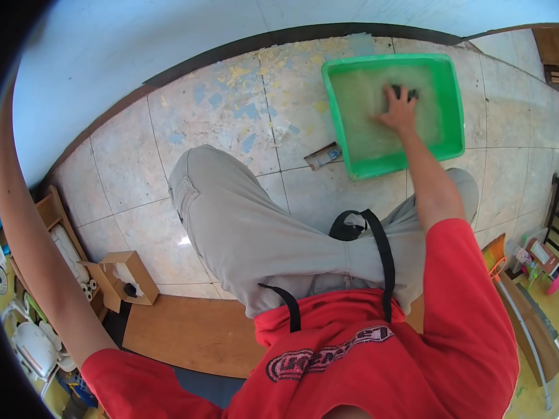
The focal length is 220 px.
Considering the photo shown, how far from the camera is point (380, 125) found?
0.53 meters

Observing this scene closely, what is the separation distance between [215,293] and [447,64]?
1.21 m

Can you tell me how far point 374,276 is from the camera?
0.35 meters

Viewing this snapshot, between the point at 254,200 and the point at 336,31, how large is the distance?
1.677ft

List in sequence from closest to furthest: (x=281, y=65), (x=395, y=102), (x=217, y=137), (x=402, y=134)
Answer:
(x=402, y=134) → (x=395, y=102) → (x=281, y=65) → (x=217, y=137)

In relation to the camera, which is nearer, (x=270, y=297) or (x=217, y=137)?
(x=270, y=297)

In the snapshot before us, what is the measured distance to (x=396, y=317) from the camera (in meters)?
0.38

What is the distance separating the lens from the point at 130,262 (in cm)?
79.3

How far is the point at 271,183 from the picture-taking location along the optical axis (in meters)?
0.67

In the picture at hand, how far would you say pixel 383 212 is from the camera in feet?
2.18

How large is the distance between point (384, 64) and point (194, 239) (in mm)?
629

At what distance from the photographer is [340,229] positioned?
0.67m

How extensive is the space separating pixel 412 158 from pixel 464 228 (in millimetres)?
204

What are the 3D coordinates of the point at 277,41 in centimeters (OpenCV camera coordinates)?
(-2.6, -46.6, 46.3)

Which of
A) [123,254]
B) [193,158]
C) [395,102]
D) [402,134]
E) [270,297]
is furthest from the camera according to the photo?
[123,254]

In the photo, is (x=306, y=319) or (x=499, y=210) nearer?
(x=306, y=319)

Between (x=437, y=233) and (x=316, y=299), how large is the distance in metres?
0.24

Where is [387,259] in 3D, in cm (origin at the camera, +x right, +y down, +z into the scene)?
(19.8, 9.4, 35.6)

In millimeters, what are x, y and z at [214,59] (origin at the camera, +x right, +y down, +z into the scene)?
(-207, -430, 491)

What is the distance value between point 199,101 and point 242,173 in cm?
38.2

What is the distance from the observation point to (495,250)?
2.210 feet

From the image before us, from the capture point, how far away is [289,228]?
36.2 centimetres

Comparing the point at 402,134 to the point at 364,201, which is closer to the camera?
the point at 402,134
